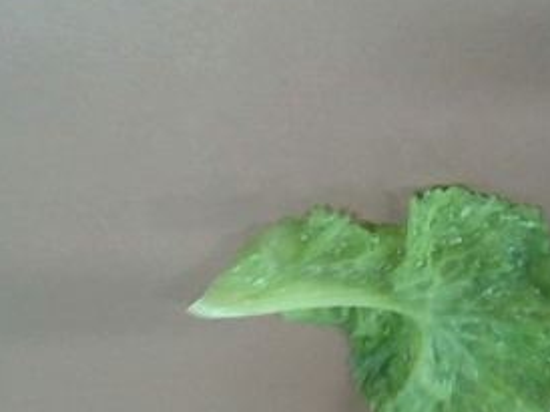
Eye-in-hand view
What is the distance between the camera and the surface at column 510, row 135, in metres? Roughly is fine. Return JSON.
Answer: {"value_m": 0.31}
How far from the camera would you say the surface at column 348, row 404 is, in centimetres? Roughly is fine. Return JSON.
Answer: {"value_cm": 35}
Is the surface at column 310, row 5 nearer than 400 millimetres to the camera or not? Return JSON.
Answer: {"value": true}
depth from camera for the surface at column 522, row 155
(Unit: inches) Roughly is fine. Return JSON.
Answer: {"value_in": 12}
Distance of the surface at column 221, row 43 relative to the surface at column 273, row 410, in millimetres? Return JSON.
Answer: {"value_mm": 166}
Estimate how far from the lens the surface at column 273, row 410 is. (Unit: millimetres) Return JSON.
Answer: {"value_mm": 361}
